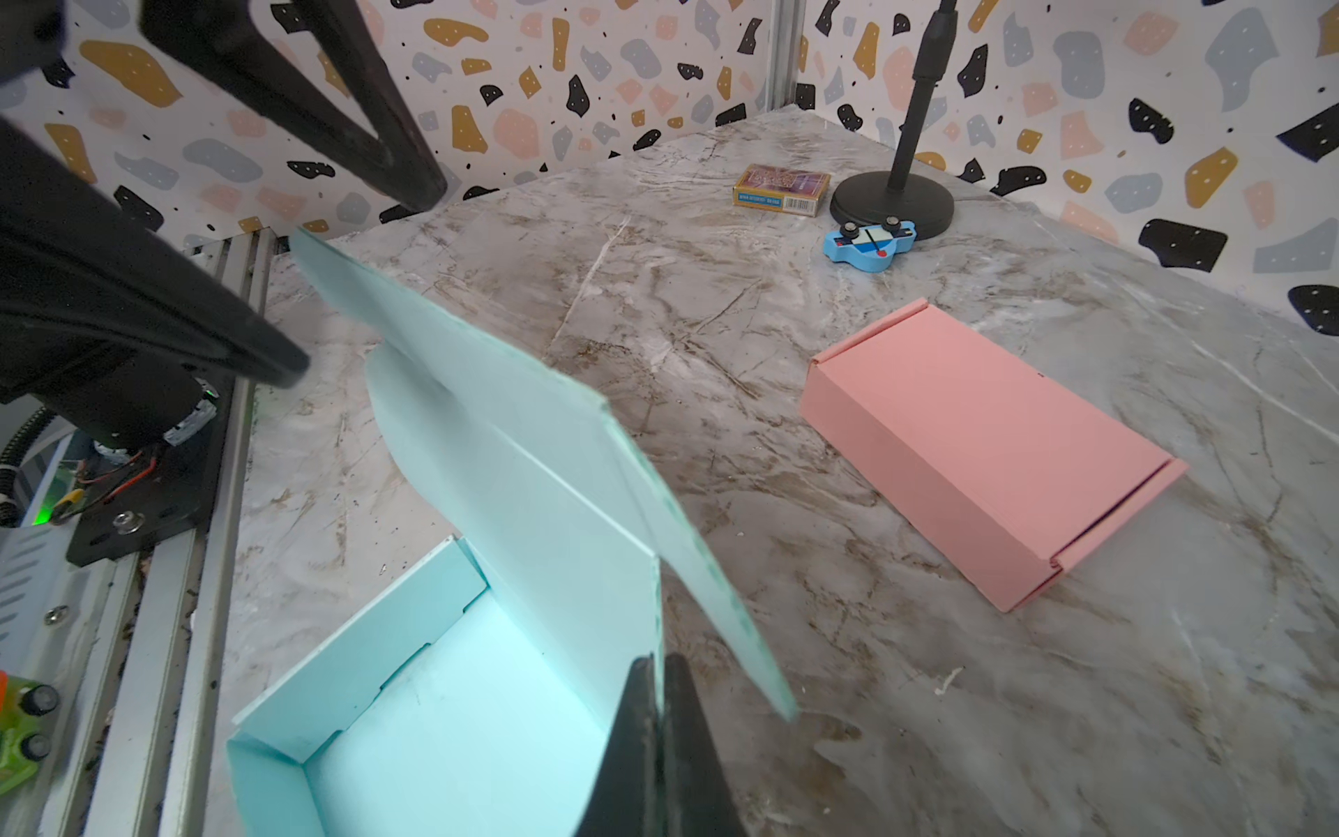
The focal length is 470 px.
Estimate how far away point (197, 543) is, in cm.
28.8
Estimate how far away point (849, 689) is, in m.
0.21
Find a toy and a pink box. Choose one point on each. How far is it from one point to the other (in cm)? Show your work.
Toy: at (858, 245), depth ≈ 41.1 cm
Pink box: at (1015, 475), depth ≈ 22.8 cm
Difference across the image ≈ 16.5 cm
Depth difference = 41.1 - 22.8 = 18.3 cm
Straight-line distance = √(difference across the image² + depth difference²) = √(16.5² + 18.3²) = 24.6 cm
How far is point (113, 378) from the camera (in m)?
0.29
